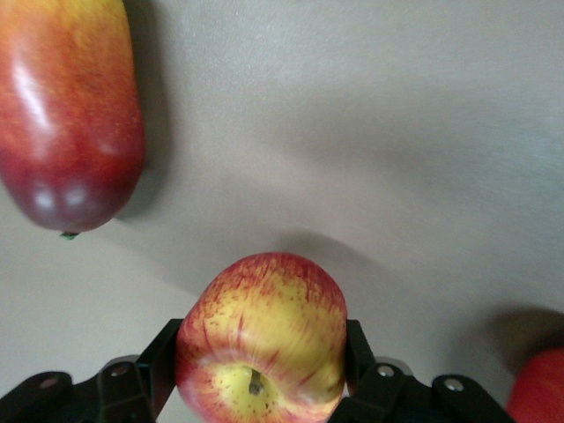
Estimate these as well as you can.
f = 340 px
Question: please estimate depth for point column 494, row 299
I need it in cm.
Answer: It's roughly 18.6 cm from the lens.

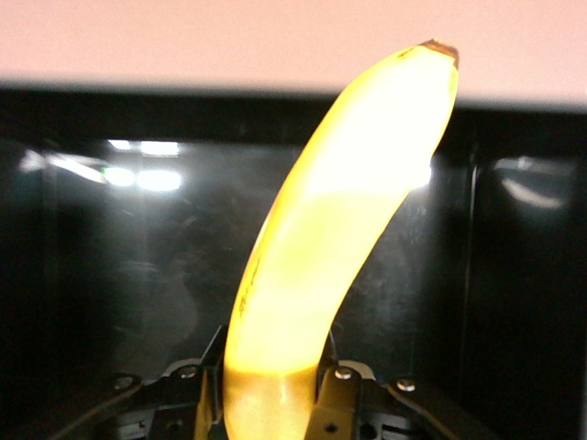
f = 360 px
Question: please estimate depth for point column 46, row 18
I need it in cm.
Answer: It's roughly 23.2 cm from the lens.

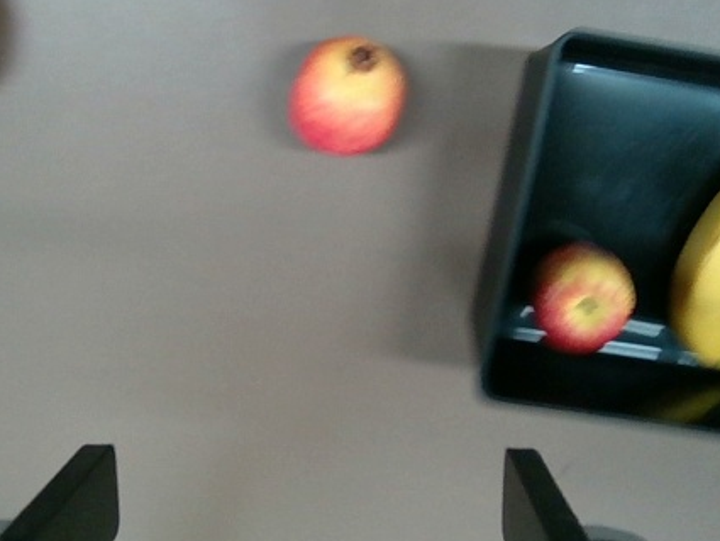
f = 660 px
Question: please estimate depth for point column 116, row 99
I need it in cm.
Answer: It's roughly 48.2 cm from the lens.

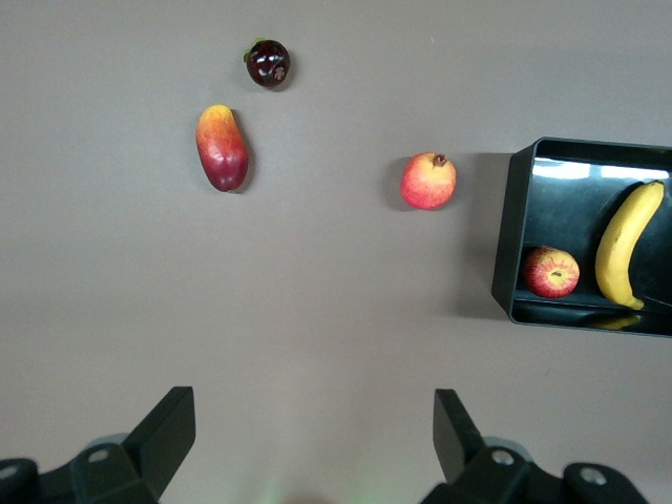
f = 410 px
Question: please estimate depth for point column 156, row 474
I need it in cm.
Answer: It's roughly 12.2 cm from the lens.

